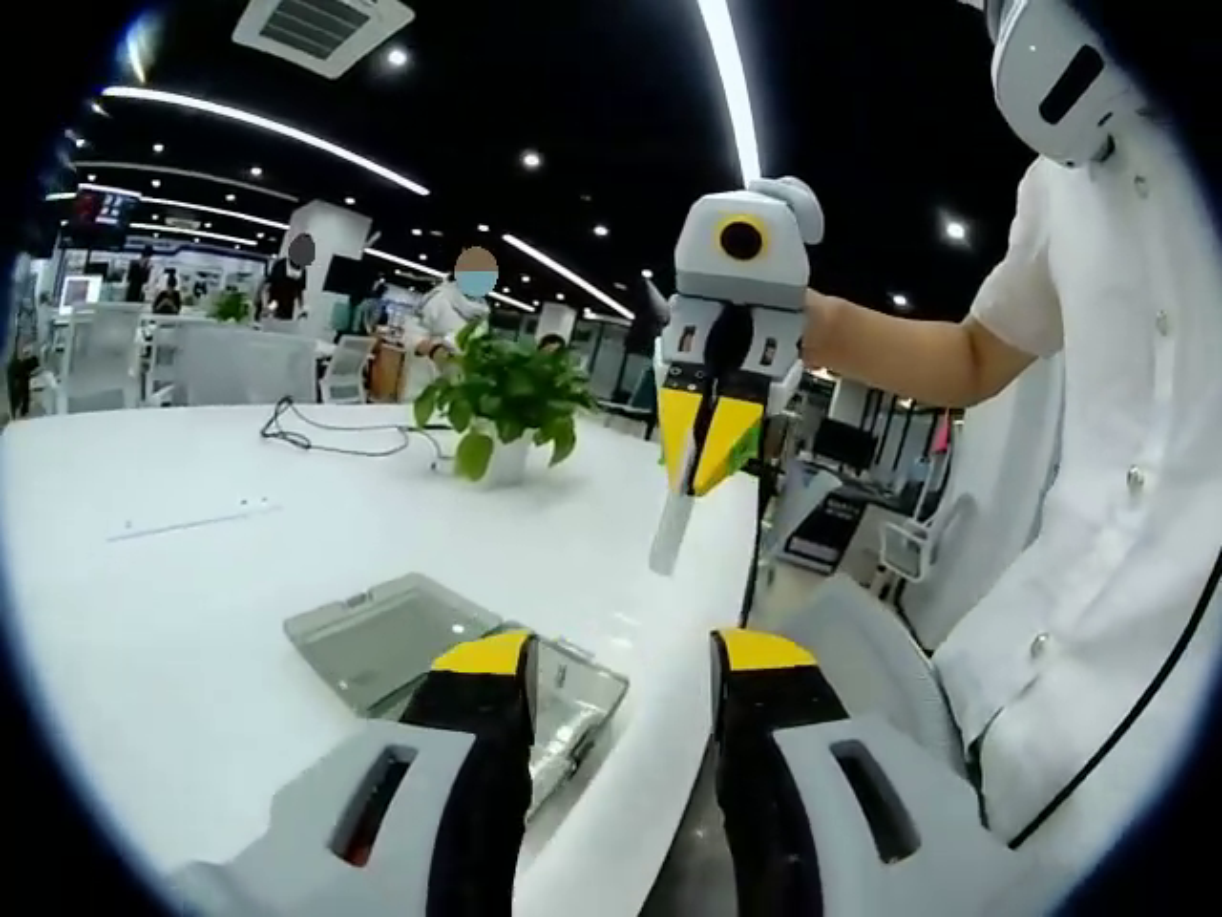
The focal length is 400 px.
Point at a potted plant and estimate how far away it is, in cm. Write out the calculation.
Position in the image: (510, 396)
Edge pixels: (460, 476), (542, 351)
Size in the image = √((542 - 460)² + (476 - 351)²) = 149 px
Physical size ≈ 27.0 cm
Depth = focal length × physical size / size in the image = 400 × 27.0 / 149 = 72.5 cm
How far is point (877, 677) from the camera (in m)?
0.209
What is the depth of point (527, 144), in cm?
273.5
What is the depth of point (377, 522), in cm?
46.9
